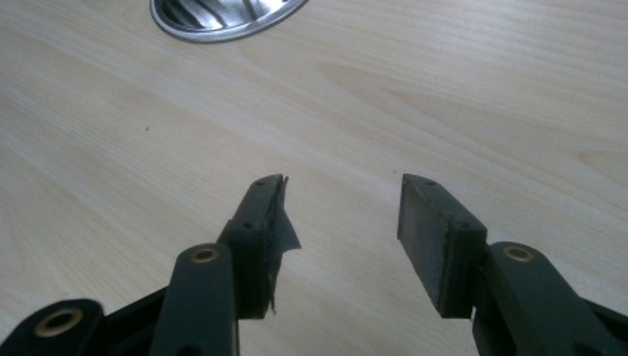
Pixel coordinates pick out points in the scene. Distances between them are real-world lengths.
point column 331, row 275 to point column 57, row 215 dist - 17.7 centimeters
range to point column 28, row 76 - 26.0 centimeters
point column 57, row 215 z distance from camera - 20.0 centimeters
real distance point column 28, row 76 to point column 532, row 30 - 36.4 centimeters
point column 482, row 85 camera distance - 17.5 centimeters
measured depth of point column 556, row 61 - 17.1 centimeters
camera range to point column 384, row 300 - 14.4 centimeters
